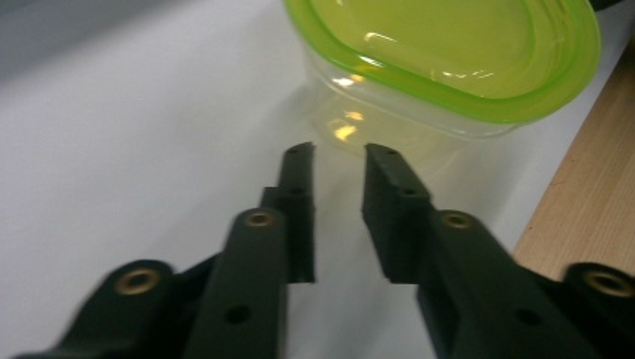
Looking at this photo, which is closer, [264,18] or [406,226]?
[406,226]

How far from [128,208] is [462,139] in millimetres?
153

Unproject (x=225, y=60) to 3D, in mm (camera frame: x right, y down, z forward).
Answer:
(-46, -60, 163)

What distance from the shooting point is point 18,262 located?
0.110 meters

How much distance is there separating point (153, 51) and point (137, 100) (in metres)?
0.031

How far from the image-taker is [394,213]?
8.2 cm

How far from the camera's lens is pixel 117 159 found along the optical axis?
0.434 ft

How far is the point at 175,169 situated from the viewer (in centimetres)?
13.4

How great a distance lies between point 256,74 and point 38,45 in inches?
3.99

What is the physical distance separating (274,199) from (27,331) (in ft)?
0.308

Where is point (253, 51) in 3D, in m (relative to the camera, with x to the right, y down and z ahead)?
(-0.033, -0.066, 0.168)

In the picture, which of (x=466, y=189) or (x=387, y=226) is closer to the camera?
(x=387, y=226)

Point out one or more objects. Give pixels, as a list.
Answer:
- container (451, 51)

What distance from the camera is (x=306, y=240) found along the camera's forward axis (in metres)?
0.083

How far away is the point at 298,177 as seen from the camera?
9.1cm

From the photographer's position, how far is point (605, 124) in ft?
0.657

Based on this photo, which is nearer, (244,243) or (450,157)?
(244,243)

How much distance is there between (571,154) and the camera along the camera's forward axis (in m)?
0.186
